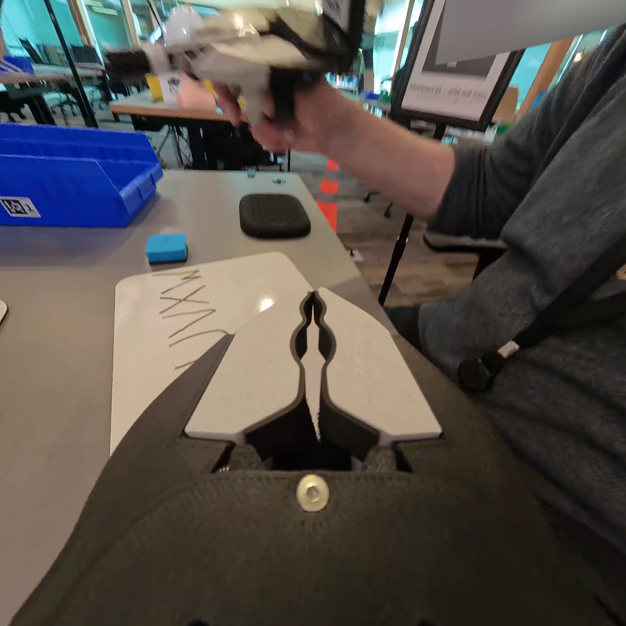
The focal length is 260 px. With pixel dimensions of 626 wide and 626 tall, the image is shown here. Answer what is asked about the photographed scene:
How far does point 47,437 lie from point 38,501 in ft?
0.150

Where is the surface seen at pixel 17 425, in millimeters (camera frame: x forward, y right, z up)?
(201, -227, -86)

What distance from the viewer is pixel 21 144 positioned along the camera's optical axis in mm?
492

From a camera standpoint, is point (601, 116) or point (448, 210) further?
point (448, 210)

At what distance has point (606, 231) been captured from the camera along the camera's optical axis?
188 mm

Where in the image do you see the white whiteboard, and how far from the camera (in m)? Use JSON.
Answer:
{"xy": [145, 338], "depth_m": 0.271}

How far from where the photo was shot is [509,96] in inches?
77.78

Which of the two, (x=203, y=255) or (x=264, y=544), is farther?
(x=203, y=255)

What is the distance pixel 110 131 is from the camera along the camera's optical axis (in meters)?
0.503

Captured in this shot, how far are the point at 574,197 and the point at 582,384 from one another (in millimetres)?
149

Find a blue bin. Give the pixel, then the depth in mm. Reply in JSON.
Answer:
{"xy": [84, 189], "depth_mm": 386}

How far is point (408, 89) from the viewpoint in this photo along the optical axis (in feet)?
2.143

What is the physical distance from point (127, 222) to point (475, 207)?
0.533 metres

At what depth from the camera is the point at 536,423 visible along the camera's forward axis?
20.8 cm

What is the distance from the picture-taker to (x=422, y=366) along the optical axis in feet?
0.269

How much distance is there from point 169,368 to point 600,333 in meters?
0.345

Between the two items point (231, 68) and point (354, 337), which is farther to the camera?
point (231, 68)

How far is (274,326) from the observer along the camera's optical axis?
9.8 centimetres

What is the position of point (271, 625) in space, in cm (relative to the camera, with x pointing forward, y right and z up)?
(3.6, -0.6, -4.3)

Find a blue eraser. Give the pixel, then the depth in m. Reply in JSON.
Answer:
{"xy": [166, 248], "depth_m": 0.366}

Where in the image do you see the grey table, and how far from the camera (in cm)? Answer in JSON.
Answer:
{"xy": [51, 372], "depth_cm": 23.5}
